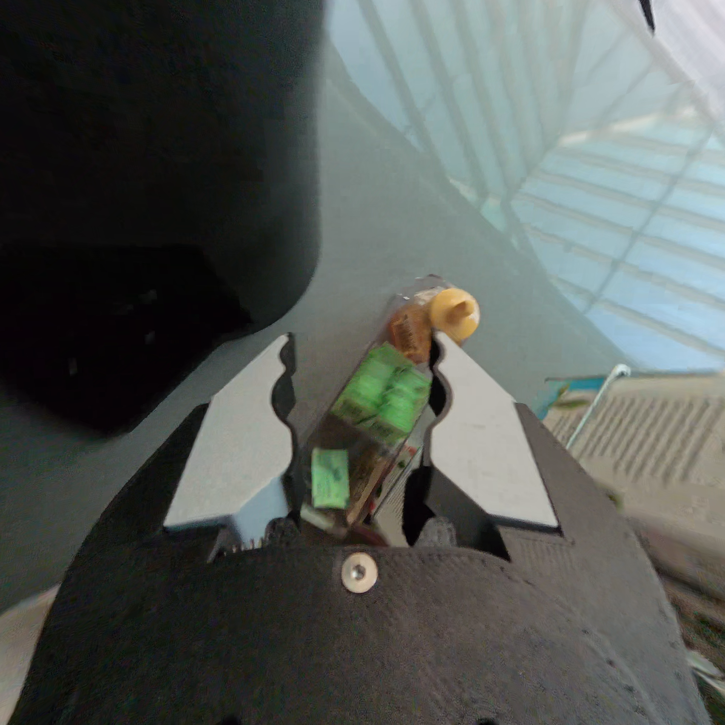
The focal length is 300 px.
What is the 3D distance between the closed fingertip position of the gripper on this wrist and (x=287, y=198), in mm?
92

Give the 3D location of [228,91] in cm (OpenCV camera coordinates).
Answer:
(-4.0, -8.1, 9.1)

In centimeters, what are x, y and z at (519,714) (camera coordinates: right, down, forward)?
(1.9, 4.3, 3.7)

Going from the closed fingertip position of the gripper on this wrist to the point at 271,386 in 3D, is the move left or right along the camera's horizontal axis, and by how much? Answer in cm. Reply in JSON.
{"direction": "left", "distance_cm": 2.9}

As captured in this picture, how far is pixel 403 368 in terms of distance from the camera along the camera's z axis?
0.283 m

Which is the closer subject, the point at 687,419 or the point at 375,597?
the point at 375,597

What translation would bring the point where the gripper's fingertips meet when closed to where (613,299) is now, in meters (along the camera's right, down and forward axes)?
(0.336, -0.070, 0.256)

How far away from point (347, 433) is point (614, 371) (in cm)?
23.0

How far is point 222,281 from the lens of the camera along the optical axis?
0.202 meters

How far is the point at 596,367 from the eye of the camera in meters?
0.396

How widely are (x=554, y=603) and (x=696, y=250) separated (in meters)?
0.635

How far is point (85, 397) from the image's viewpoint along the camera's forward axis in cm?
26.3

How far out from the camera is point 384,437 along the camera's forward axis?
299mm

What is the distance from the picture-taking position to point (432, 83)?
0.371 meters

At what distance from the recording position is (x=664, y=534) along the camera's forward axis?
0.102 m

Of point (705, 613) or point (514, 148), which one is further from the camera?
point (514, 148)

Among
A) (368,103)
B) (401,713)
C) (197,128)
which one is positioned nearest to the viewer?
(401,713)

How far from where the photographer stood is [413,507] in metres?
0.212

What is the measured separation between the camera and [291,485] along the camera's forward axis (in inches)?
2.82

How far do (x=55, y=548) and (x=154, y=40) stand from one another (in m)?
0.372

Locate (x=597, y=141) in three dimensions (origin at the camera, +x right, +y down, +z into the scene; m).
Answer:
(0.323, -0.304, 0.418)

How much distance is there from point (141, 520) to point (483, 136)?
0.490 m

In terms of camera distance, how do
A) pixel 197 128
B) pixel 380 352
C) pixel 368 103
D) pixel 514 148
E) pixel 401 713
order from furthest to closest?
pixel 514 148
pixel 368 103
pixel 380 352
pixel 197 128
pixel 401 713

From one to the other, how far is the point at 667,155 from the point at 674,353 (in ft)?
0.948

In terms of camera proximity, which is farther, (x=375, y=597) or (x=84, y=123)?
(x=84, y=123)

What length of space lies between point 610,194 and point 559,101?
14.3 centimetres

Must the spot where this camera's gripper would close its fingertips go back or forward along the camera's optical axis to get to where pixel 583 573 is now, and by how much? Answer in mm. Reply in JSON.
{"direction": "back", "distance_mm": 99}
